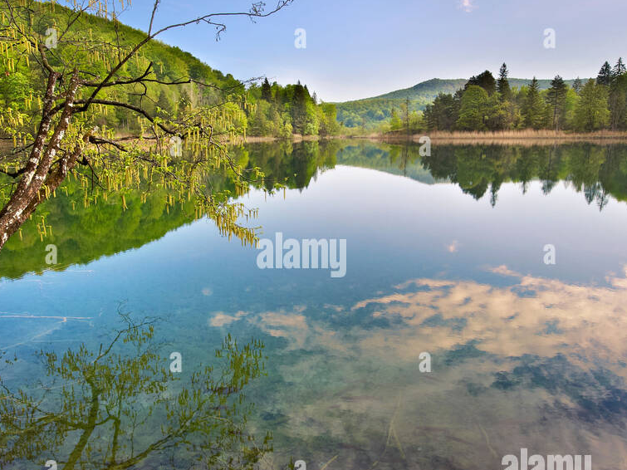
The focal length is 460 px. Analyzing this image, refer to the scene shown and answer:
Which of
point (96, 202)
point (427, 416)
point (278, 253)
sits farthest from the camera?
point (96, 202)

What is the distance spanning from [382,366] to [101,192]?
6603mm

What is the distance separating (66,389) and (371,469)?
5714 mm

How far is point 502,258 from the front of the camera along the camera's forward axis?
17362mm

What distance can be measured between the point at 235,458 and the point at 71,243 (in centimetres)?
1714

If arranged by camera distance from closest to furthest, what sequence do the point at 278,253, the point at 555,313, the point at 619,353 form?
the point at 619,353 → the point at 555,313 → the point at 278,253

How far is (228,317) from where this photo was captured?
11688 mm

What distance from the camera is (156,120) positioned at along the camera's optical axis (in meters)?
7.39

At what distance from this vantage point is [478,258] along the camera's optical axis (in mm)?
17354

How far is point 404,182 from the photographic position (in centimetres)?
4188

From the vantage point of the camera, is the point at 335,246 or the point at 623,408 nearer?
the point at 623,408

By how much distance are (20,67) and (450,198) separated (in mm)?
28733

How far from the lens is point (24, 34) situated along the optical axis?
676cm

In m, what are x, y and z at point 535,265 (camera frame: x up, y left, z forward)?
(-1.16, -7.82, 16.48)

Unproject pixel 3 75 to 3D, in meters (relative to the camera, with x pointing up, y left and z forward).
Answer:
(2.44, 4.87, 7.48)

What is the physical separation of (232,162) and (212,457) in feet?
14.9

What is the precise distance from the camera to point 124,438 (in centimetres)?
655

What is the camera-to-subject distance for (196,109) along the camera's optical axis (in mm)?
7798

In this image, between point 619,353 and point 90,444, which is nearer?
point 90,444

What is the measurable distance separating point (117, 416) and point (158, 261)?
10.7 meters

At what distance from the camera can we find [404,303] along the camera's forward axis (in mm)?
12761

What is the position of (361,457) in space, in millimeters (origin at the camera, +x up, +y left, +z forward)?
(-3180, -683, 6200)

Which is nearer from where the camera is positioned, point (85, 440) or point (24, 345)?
point (85, 440)
